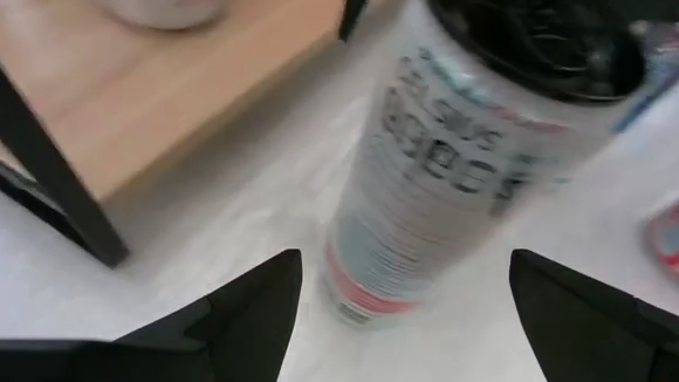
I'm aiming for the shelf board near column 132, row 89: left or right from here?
left
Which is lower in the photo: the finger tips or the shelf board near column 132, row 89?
the finger tips
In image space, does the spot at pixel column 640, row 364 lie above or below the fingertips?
below
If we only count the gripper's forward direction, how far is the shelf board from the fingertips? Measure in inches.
3.6
